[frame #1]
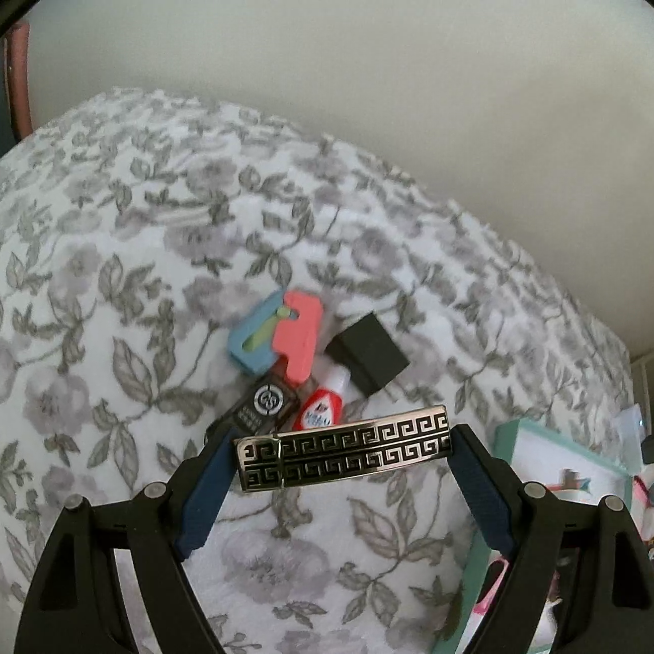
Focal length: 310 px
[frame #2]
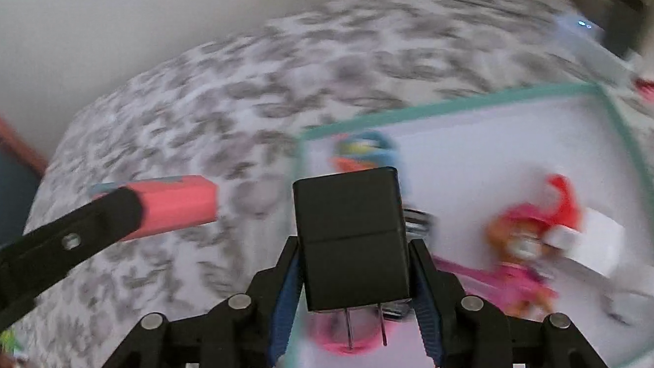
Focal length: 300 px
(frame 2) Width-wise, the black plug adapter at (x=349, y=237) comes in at 3.6 cm.
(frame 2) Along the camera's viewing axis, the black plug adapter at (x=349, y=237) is 9.9 cm out.
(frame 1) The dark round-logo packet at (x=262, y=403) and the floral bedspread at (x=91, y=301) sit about 17.2 cm from each other.
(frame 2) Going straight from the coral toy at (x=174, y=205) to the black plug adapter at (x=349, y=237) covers 7.7 cm.
